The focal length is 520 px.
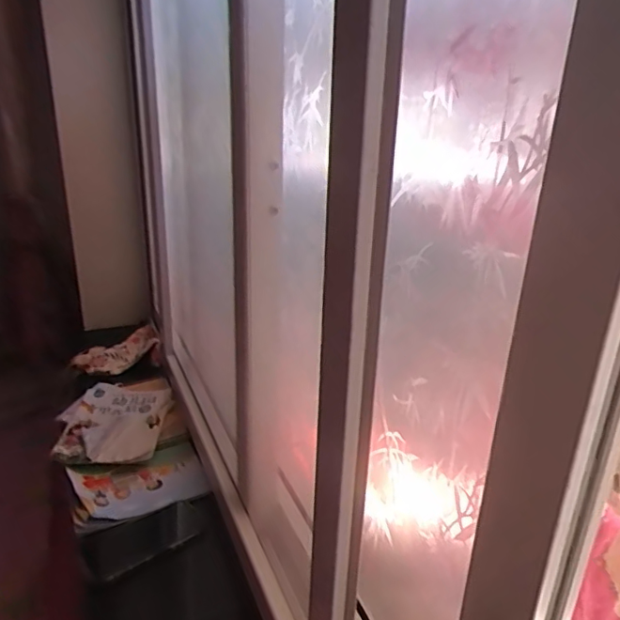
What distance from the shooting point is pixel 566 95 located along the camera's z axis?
0.24 metres

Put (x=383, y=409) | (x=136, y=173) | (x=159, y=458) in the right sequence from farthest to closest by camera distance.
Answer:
(x=136, y=173) > (x=159, y=458) > (x=383, y=409)

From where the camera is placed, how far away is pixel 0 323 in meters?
1.71

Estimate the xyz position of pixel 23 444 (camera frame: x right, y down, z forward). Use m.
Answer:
(-0.828, 0.390, 1.514)

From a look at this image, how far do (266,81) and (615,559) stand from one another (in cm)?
58.3

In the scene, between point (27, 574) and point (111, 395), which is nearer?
point (111, 395)

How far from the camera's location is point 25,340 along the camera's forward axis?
5.564 feet

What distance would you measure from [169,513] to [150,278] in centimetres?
69.5

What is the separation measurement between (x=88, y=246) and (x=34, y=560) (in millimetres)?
757

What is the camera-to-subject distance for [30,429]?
5.084 feet

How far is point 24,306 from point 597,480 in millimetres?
1781

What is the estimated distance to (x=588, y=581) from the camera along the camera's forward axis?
902 millimetres

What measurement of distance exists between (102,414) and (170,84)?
2.024 ft

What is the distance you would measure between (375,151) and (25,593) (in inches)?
50.59

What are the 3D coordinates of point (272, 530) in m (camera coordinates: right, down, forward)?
(-0.050, 0.298, 0.707)

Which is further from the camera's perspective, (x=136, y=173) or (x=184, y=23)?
(x=136, y=173)

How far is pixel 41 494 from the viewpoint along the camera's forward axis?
124.8 centimetres

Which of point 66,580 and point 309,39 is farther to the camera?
point 66,580

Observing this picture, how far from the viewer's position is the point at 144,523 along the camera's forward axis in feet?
2.49

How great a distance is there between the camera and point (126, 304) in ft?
4.50

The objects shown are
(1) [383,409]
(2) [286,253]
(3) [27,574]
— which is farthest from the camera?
(3) [27,574]

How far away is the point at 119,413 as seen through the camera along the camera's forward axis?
98.5 cm

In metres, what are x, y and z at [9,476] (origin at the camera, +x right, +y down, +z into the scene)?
(-0.750, 0.417, 1.306)
